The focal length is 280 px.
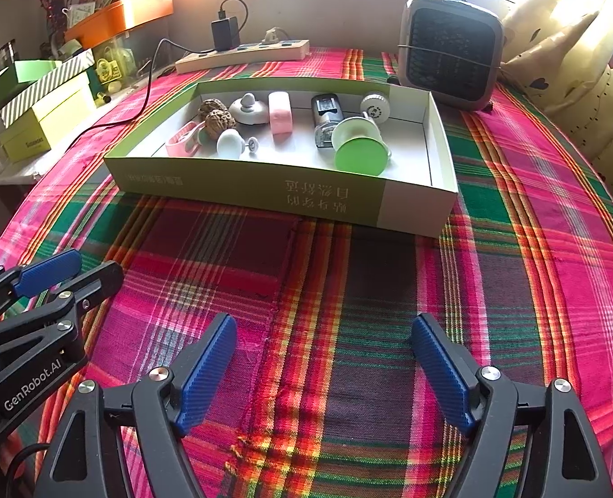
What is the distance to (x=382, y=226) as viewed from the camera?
150 millimetres

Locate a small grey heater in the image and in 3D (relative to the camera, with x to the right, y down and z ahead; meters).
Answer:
(452, 54), at (0.153, -0.209, 0.211)

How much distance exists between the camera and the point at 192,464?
0.08 meters

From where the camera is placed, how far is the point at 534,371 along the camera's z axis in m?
0.09

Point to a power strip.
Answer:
[243,54]

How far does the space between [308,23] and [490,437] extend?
0.67 m

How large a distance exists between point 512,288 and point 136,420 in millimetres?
177

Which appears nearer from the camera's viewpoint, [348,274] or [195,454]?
[195,454]

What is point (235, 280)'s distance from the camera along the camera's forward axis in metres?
0.14

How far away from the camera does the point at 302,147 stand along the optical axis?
20.5 cm

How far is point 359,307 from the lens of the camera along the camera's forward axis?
0.415 ft

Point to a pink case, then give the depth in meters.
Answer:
[280,114], 0.203 meters

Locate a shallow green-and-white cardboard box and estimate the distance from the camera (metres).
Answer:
(251, 186), 0.150 metres

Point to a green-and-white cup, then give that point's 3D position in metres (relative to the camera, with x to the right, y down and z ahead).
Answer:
(363, 155), at (0.034, -0.056, 0.159)

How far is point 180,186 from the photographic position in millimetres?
166

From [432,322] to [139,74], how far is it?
0.71 meters

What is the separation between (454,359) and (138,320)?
14.8cm

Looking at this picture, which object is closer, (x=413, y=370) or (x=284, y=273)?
(x=413, y=370)

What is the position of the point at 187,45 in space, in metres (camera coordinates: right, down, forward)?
(-0.309, -0.509, 0.510)

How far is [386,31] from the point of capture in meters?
0.42

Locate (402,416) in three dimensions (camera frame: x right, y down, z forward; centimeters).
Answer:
(3.9, 6.9, 9.4)

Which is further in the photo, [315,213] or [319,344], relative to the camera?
[315,213]
